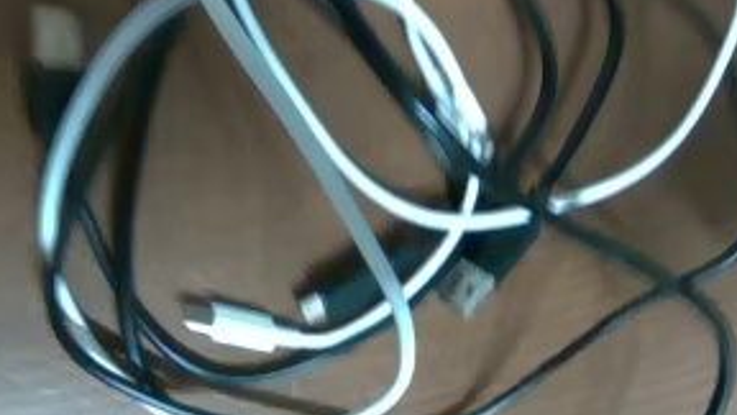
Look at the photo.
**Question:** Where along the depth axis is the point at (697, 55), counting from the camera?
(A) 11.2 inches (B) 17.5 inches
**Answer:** A

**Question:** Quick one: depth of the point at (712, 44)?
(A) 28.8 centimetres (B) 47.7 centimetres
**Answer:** A

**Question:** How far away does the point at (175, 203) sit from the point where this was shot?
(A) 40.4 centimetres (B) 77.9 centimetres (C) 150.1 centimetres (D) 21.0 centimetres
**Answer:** D

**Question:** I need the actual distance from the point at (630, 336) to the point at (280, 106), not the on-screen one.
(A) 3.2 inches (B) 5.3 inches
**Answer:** B

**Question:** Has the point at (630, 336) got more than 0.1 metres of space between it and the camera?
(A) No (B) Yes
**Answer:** B

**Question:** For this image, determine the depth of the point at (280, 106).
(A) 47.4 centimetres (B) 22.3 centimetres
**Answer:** B

